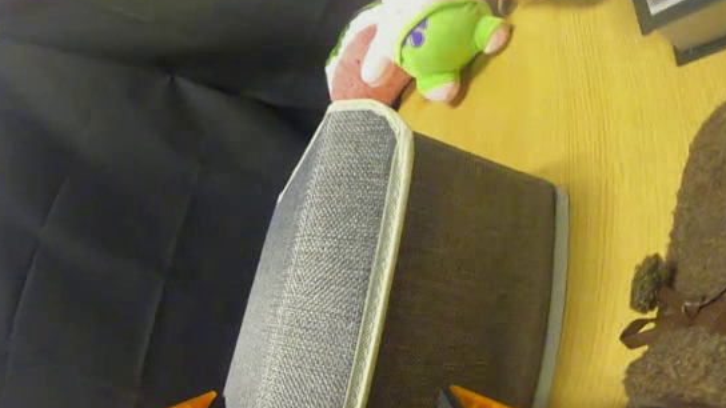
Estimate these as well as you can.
Which one is less deep in the scene, the surface at x=518, y=407 or the surface at x=555, y=232?

The surface at x=518, y=407

At what distance from the camera does the surface at x=183, y=78 appear? (in m)

1.154 m

Estimate the distance between the camera and the surface at x=589, y=254. (in m)

0.246 m

The surface at x=103, y=215 and the surface at x=450, y=139: which one is nearer to the camera?

The surface at x=450, y=139

Tell me the distance from the camera to the surface at x=290, y=355. (in m)

0.179 m

Estimate the distance that separates the surface at x=555, y=232 and the surface at x=103, y=215. (in m)

1.103 m

Please give distance of the surface at x=518, y=407 from the surface at x=450, y=139. (in m)

0.356 m

